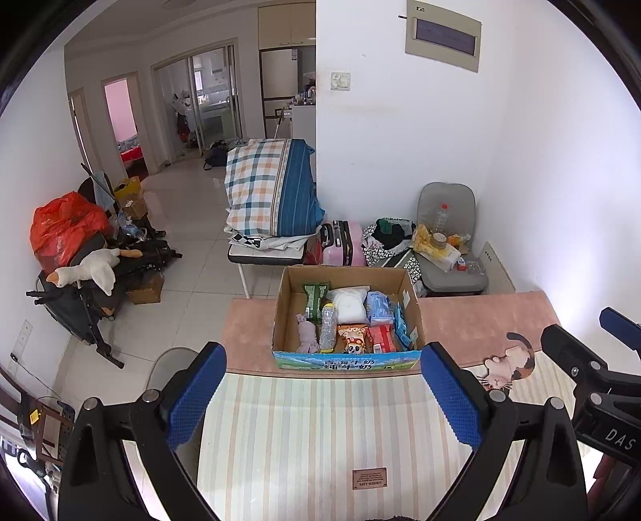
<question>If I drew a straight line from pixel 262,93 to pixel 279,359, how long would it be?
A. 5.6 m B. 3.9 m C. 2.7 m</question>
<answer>B</answer>
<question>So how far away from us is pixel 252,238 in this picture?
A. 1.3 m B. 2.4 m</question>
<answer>A</answer>
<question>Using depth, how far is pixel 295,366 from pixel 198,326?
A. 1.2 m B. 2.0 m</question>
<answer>A</answer>
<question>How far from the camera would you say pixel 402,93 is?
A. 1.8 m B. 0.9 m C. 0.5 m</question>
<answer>B</answer>
